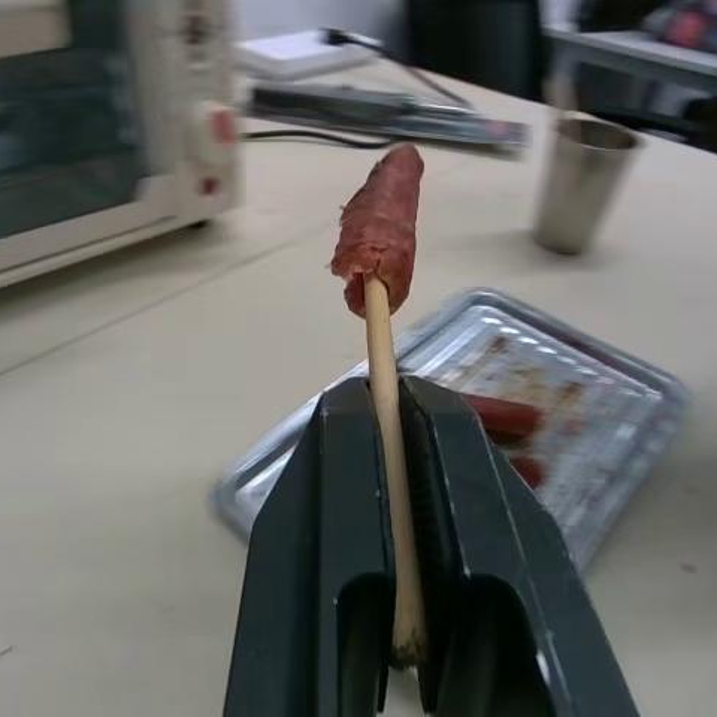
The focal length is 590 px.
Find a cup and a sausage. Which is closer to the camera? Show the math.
Cup: at (592, 153), depth ≈ 41.0 cm
Sausage: at (377, 235), depth ≈ 12.6 cm
Depths: 12.6 < 41.0
Closer: sausage
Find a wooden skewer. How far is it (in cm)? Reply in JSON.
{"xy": [383, 374], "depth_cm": 9.6}
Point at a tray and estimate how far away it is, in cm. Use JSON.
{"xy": [613, 407], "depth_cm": 31.9}
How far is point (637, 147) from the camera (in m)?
0.42
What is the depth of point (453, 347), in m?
0.35
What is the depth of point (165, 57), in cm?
33.0
